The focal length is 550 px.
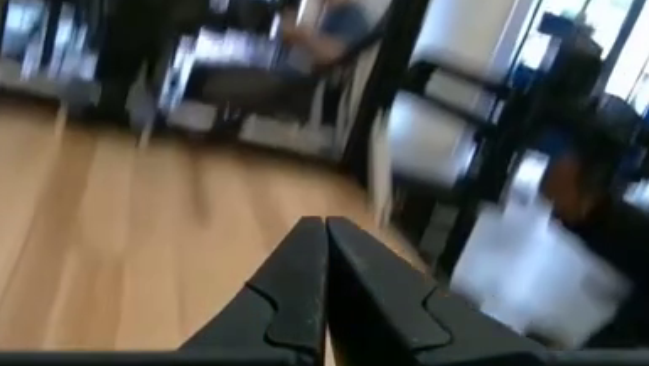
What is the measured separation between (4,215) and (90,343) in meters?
0.173

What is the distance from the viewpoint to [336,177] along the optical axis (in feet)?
2.728

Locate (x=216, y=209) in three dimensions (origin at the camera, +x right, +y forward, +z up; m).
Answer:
(-0.119, 0.593, -0.029)

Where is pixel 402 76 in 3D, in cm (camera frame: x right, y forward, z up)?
(10.9, 78.5, 15.3)

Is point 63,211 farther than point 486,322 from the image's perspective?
Yes

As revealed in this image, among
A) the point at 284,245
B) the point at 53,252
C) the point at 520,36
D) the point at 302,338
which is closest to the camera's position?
the point at 302,338

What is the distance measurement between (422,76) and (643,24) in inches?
173.68

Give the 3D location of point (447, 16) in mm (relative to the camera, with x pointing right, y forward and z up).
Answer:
(948, 4253, 1300)

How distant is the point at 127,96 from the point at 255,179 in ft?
0.661

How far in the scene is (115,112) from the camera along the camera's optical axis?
2.295 feet

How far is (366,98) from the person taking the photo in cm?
78.8

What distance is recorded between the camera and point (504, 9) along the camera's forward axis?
167.32 inches

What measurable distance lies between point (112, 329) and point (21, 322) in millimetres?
58

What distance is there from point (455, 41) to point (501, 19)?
379 millimetres

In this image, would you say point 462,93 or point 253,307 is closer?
point 253,307

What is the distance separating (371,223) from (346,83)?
8.90 inches

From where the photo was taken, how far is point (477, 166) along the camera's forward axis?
0.913 meters

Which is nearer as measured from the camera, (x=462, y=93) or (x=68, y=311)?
(x=68, y=311)

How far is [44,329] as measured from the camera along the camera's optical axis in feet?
1.140

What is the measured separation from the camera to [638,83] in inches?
180.61

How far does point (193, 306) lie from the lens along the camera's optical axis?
0.425 meters

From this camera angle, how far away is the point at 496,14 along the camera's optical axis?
4264 mm

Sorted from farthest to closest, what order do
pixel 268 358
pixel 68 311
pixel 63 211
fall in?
1. pixel 63 211
2. pixel 68 311
3. pixel 268 358
